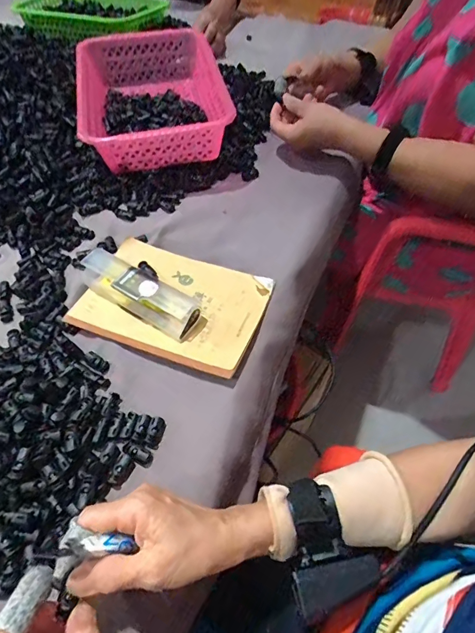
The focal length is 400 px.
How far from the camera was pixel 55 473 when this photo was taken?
1.148 ft

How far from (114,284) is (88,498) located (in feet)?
0.726

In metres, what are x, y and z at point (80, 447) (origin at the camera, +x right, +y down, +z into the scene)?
(-0.145, 0.121, 0.372)

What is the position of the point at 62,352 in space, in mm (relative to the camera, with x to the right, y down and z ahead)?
(-191, 40, 440)

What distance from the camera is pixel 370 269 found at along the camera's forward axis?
89.3 centimetres

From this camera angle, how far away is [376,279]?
36.43 inches

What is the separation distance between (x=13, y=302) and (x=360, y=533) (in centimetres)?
44.6

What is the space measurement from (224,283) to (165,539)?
0.291m

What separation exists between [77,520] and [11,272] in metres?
0.353

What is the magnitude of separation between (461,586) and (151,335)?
0.346 m

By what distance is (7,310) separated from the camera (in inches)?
18.91

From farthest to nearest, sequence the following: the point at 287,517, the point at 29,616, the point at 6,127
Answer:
the point at 6,127
the point at 287,517
the point at 29,616

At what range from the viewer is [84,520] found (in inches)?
11.39

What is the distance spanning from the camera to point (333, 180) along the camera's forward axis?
2.168 ft

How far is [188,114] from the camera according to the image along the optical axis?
2.129 ft

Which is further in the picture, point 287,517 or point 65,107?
point 65,107

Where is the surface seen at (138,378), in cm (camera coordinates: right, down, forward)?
(-10.6, 6.7, 43.4)

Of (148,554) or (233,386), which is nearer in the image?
(148,554)

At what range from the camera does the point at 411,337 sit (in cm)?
110.9

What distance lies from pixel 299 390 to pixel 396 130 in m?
0.416

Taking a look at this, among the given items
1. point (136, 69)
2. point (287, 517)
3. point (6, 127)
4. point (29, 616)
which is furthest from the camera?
point (136, 69)

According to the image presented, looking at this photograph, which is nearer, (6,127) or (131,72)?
(6,127)

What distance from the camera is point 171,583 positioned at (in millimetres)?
275
